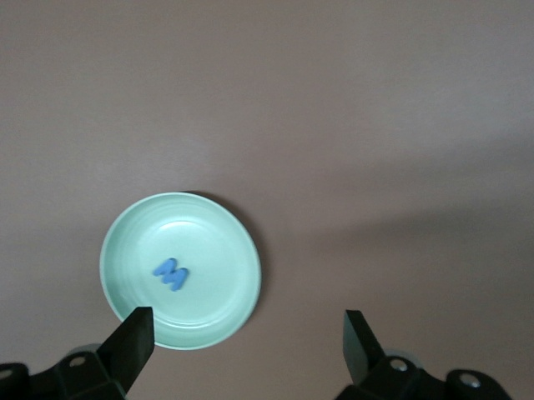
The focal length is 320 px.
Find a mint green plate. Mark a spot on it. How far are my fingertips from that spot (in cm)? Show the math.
Where the fingertips would meet: pixel (249, 325), depth ≈ 16.4 cm
Mint green plate: pixel (184, 227), depth ≈ 41.1 cm
Forward = object depth − fingertip depth = 41.1 − 16.4 = 24.7 cm
Right of the fingertips ≈ -9.7 cm
Down from the fingertips ≈ -3.2 cm
Distance = √(forward² + right² + down²) = √(24.7² + (-9.7)² + (-3.2)²) = 26.7 cm
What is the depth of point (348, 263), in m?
0.407
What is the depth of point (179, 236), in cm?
41.2
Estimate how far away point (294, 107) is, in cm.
39.1
